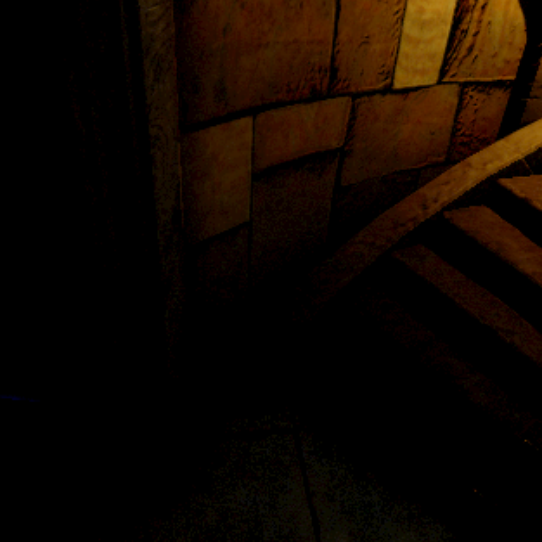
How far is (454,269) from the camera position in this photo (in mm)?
3766

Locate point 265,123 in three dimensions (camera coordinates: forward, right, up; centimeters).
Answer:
(317, -2, 80)

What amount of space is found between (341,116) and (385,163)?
1.97ft

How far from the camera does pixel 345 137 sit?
3.66 metres

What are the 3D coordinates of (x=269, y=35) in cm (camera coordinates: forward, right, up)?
(292, 0, 117)

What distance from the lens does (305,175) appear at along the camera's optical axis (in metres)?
3.59

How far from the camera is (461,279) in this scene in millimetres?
3665

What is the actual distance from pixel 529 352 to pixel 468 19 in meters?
2.14

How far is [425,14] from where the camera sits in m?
3.51

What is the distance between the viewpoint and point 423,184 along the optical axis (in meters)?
4.27

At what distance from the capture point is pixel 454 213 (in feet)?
12.9

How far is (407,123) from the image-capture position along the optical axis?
3.90m

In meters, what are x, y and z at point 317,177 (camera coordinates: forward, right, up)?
(3.67, 0.31, 0.59)

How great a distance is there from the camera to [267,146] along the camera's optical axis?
10.7 feet

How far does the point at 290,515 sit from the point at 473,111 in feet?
10.00
